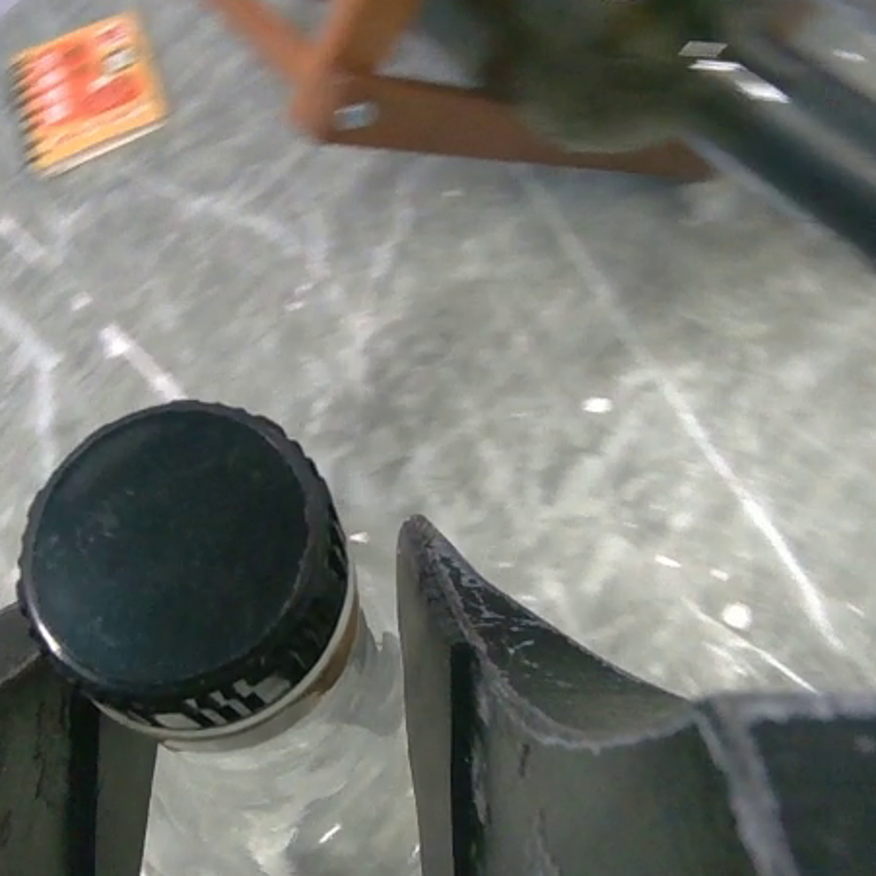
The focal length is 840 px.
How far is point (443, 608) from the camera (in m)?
0.097
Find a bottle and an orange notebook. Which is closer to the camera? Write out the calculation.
Bottle: pixel (199, 614), depth ≈ 8.6 cm
Orange notebook: pixel (90, 101), depth ≈ 48.1 cm
Depths: 8.6 < 48.1
Closer: bottle
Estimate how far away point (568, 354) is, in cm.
34.9
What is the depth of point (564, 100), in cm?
21.6
